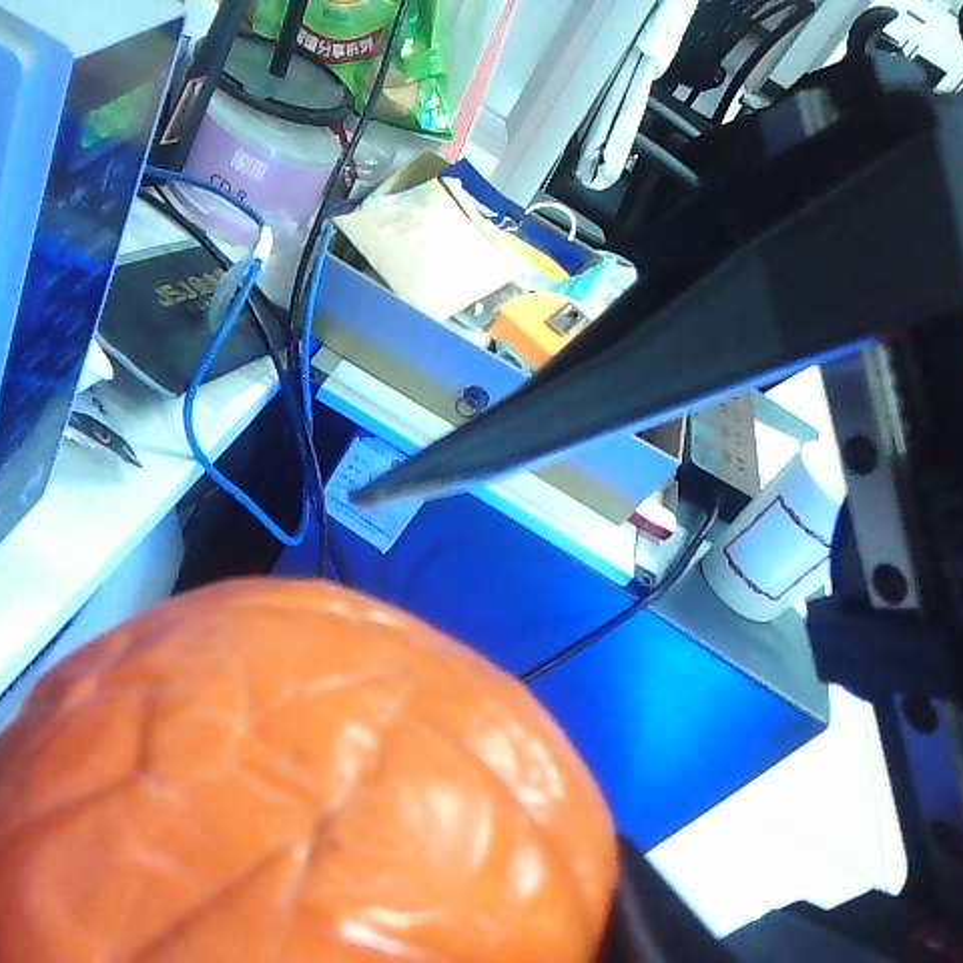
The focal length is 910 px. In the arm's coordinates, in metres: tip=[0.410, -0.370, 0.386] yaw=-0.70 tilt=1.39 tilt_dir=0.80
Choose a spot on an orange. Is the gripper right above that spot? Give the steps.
Orange: pixel (287, 785)
Where the gripper would land: (273, 848)
Gap right in the picture ~ -0.005 m
Gap up in the picture ~ -0.005 m (measured in the arm's xy plane; from this camera angle, the point appears above the landing spot)
Picture right, in the arm's axes = (cos(yaw), sin(yaw)) = (cos(-0.70), sin(-0.70)) = (0.765, -0.644)
Picture up, in the arm's axes = (-sin(yaw), cos(yaw)) = (0.644, 0.765)
Move = gap right * picture right + gap up * picture up = -0.005 * (0.765, -0.644) + (-0.005) * (0.644, 0.765) = (-0.007, -0.001) m
New position = tip + move = (0.410, -0.370) + (-0.007, -0.001) = (0.403, -0.371) m
Length of the move = sqrt((-0.007)**2 + (-0.001)**2) = 0.007 m
Lined up (within 0.02 m)? 0.007 < 0.02, so yes
